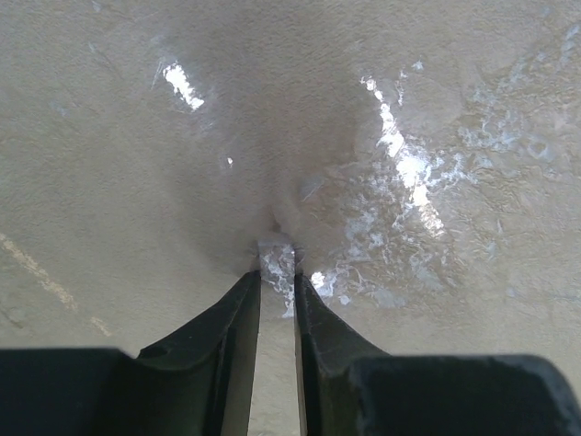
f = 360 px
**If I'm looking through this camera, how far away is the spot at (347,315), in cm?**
~15.8 centimeters.

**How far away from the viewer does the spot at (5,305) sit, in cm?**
~16.0 centimeters.

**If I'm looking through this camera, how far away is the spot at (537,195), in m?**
~0.130 meters.

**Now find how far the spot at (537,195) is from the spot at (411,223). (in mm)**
~47 millimeters.

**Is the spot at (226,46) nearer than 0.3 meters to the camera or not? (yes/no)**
Yes.

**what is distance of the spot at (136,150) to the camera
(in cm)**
~12.7 centimeters.

